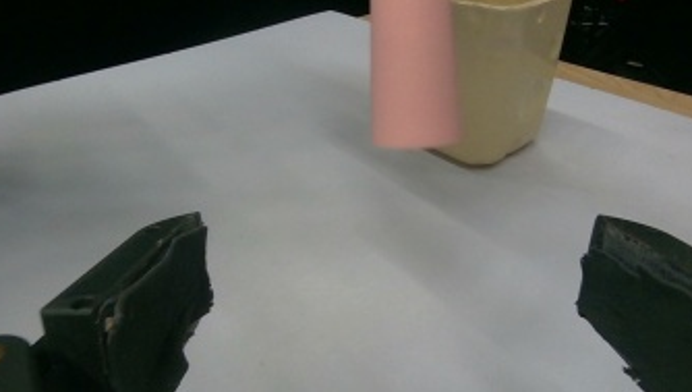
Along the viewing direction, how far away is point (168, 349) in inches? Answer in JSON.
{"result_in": 3.0}
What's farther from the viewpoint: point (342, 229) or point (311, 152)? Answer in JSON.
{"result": "point (311, 152)"}
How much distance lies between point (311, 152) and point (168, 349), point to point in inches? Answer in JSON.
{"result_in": 11.0}
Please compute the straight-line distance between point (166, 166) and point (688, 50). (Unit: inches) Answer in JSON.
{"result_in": 72.3}
